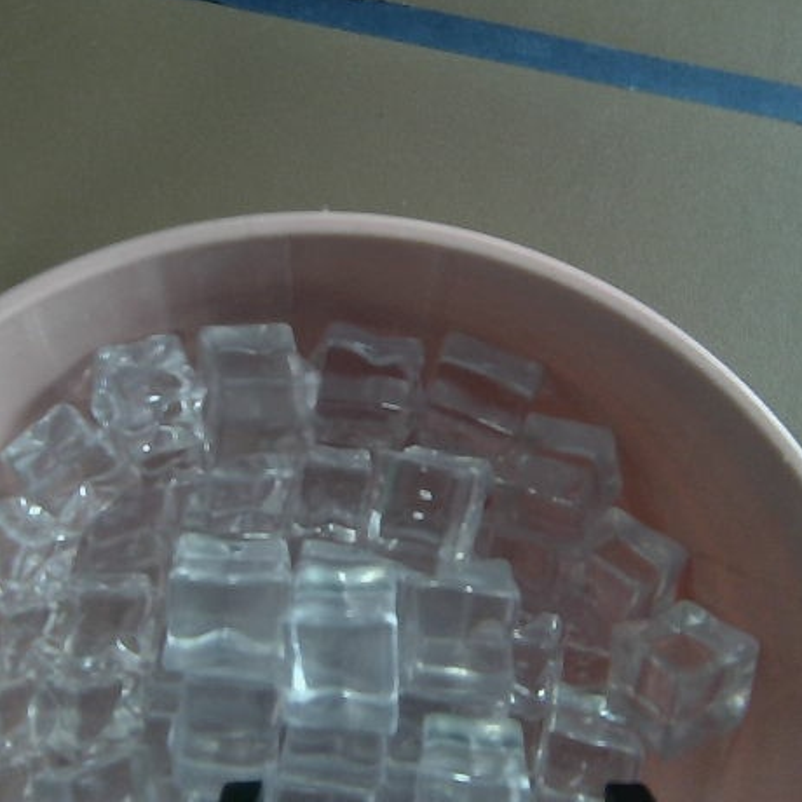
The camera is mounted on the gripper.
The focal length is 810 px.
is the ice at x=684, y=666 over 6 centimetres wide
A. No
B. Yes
A.
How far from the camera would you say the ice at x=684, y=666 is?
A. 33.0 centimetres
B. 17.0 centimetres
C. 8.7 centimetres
B.
